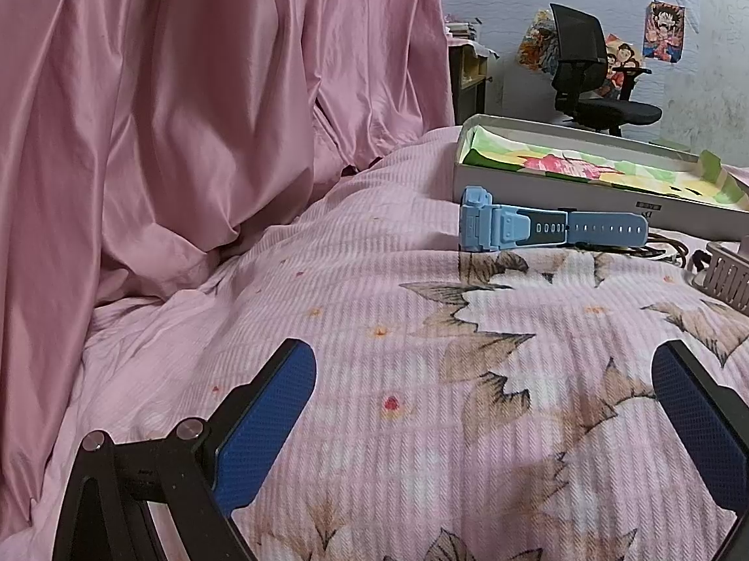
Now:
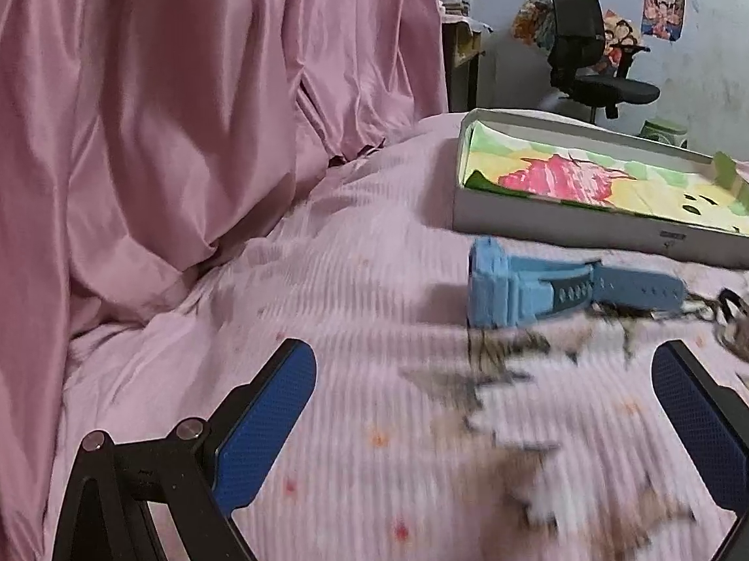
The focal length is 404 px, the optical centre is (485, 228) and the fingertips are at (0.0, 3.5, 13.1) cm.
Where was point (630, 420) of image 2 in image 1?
[596, 317]
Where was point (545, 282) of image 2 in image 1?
[524, 214]
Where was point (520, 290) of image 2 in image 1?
[501, 218]
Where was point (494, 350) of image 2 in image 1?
[480, 268]
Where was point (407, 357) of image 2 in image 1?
[407, 274]
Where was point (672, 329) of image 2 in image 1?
[640, 264]
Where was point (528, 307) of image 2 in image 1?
[508, 233]
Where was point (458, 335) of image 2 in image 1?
[451, 256]
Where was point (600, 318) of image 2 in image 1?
[573, 250]
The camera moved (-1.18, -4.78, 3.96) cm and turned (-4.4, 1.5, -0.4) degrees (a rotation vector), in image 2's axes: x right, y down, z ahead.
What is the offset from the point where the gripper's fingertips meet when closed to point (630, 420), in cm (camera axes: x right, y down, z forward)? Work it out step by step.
Match in image 1: (596, 317)
Lens distortion: too large to triangulate
Depth: about 13.9 cm
Right of the camera: about 5.8 cm
Down from the camera: about 7.6 cm
Offset = (right, down, depth) - fingertips = (5.8, 7.6, 13.9) - (0.0, 3.5, 13.1) = (5.8, 4.1, 0.8) cm
Would closing now pinch that exact spot? no
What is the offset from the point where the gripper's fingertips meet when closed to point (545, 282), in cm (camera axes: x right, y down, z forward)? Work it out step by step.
Match in image 1: (524, 214)
Lens distortion: small
With the camera's turn undone = (524, 214) rotated by (4.4, -1.5, 0.4) degrees = (514, 183)
Disparity in y = 183 - 282 = -99 px
Pixels from centre = 183 - 228 = -45 px
Depth = (focal length * move down - pixels from centre * move ahead) / disparity = (404 * (-4.78) - (-45) * 3.96) / (-99) = (-1931.12 - (-178.2)) / (-99) = -1752.92 / (-99) = 17.7 cm
Right of the camera = (x - centre x) * depth / focal length = (545 - 485) * 17.7 / 404 = 2.6 cm
Down from the camera = (y - centre y) * depth / focal length = (282 - 228) * 17.7 / 404 = 2.4 cm
Offset = (right, down, depth) - fingertips = (2.6, 2.4, 17.7) - (0.0, 3.5, 13.1) = (2.6, -1.1, 4.6) cm
Would closing now pinch that exact spot? no
